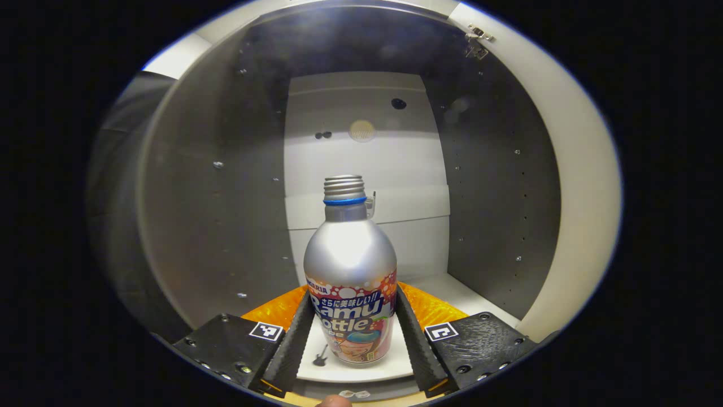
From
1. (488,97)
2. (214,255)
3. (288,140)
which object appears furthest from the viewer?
(288,140)

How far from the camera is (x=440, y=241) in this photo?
352 mm

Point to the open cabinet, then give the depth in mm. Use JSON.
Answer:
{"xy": [226, 186], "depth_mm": 157}

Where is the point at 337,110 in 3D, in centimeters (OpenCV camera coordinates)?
(-4.8, -24.1, 35.2)

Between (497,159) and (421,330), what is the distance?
0.834 ft

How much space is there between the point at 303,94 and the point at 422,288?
0.565 metres

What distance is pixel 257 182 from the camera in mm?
229

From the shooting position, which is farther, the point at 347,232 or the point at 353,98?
the point at 353,98

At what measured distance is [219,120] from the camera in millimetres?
128

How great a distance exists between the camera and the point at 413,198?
0.347m

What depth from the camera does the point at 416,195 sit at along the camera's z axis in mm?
348

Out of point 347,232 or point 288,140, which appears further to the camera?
point 288,140

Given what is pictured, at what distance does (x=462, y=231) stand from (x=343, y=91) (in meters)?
0.440

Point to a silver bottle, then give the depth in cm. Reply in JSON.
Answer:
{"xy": [351, 265], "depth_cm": 8.8}

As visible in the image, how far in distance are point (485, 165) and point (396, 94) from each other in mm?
296

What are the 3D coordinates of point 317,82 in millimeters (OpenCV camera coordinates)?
(-106, -354, 348)

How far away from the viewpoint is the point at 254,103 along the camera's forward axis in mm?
194

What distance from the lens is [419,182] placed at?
0.350 metres

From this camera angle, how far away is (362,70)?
348 millimetres
